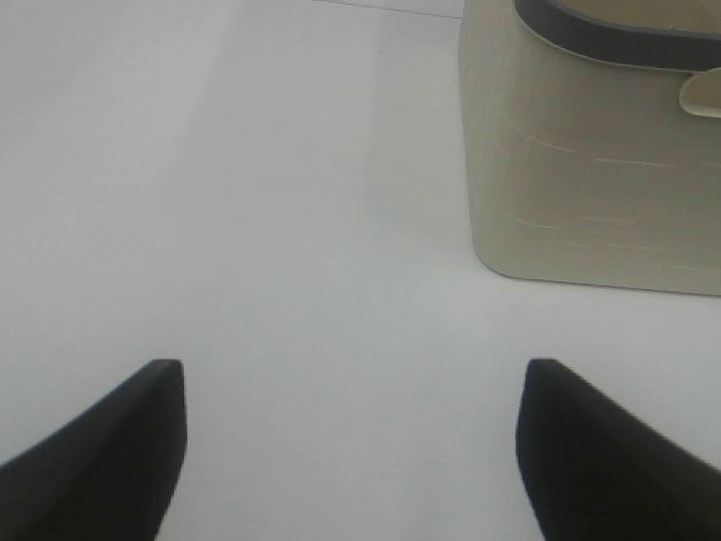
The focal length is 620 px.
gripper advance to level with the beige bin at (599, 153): 23.9 cm.
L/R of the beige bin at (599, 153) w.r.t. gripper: Right.
